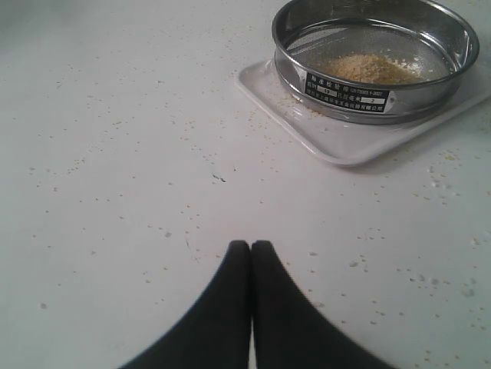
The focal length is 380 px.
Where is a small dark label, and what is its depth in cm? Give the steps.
Pixel: (336, 94)
Edges: (305, 85), (386, 104)
Span in pixels = √((386 - 305)² + (104 - 85)²) = 83 px
Actual span ≈ 7.4 cm
Distance = focal length · actual span / span in pixels = 380 · 7.4 / 83 = 33.9 cm
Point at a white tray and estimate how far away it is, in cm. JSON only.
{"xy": [340, 142], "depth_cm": 34.5}
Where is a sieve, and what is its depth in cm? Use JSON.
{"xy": [418, 34], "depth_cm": 44.1}
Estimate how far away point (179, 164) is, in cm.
33.3
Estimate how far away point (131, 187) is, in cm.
31.4
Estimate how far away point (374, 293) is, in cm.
23.8
